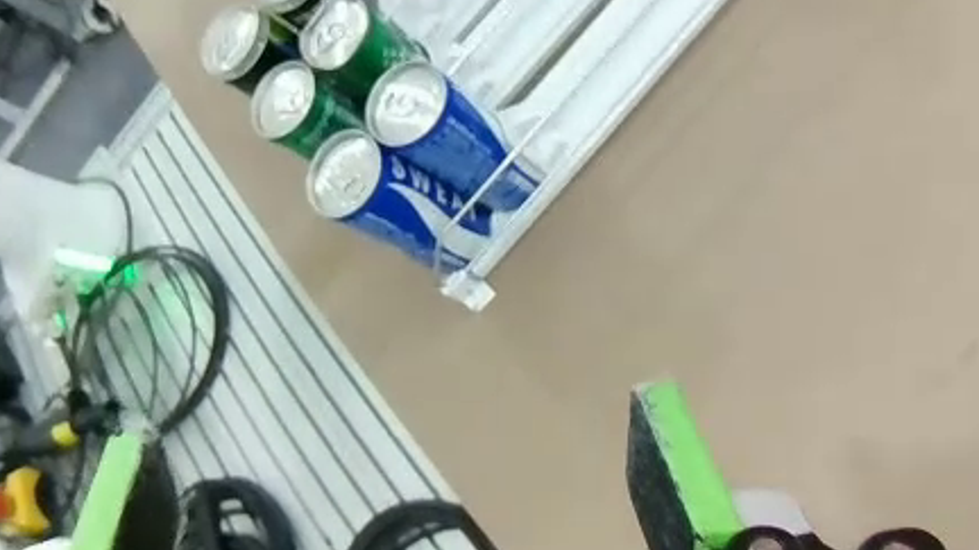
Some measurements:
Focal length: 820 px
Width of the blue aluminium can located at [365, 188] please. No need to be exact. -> About 5 centimeters.
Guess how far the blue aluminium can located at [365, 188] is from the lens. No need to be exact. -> I'd estimate 44 centimeters.
